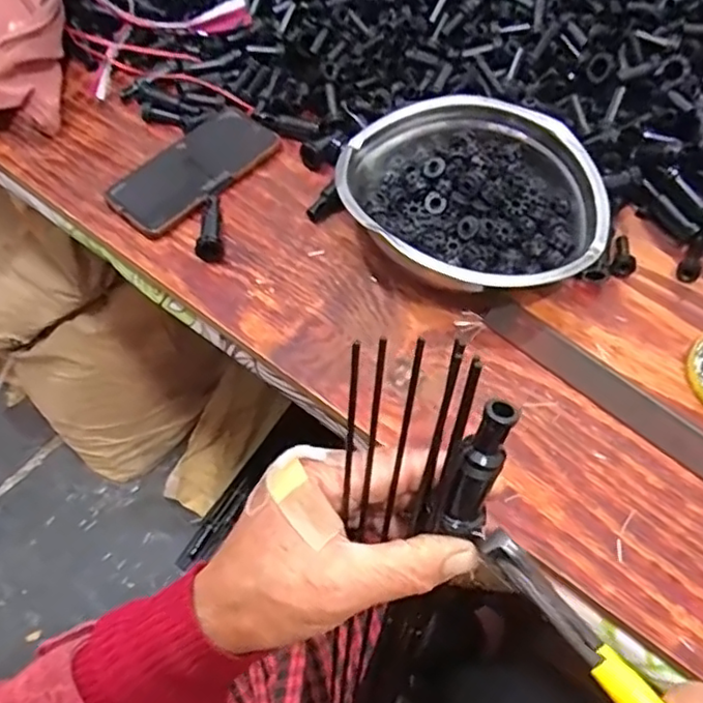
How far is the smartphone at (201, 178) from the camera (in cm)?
60.4
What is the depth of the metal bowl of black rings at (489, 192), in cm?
54.0
